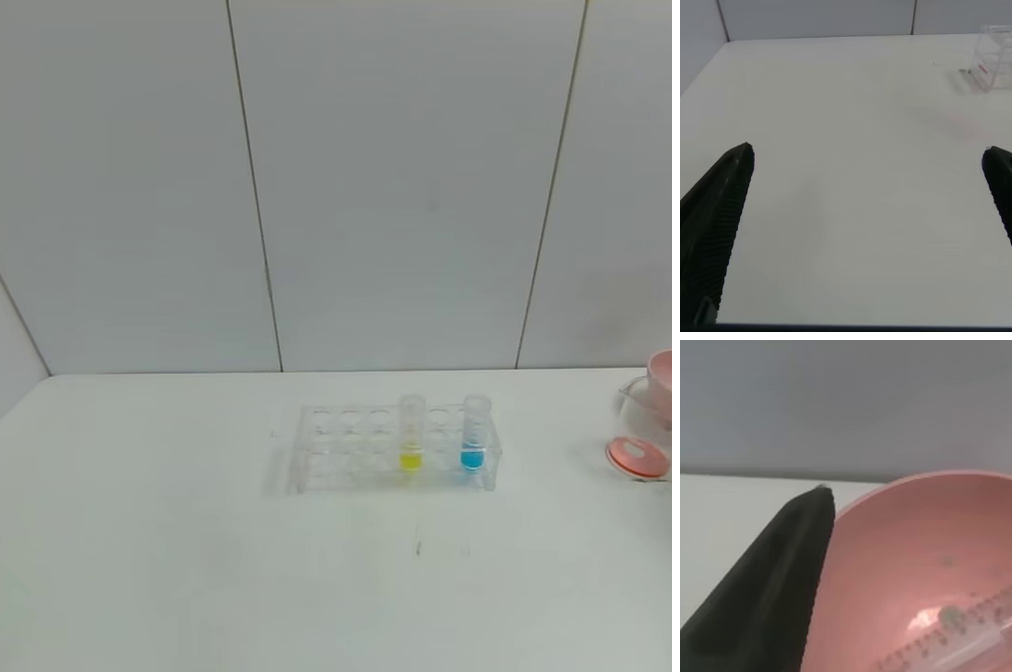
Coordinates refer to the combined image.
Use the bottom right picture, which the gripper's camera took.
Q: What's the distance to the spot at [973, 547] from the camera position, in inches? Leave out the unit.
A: 10.0
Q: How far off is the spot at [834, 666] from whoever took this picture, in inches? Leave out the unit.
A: 8.5
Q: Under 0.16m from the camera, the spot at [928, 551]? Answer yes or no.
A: No.
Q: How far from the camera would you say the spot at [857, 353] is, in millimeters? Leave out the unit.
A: 268
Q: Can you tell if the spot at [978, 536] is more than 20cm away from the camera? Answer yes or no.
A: Yes.
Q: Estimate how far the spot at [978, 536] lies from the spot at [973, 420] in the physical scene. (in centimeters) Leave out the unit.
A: 7.7
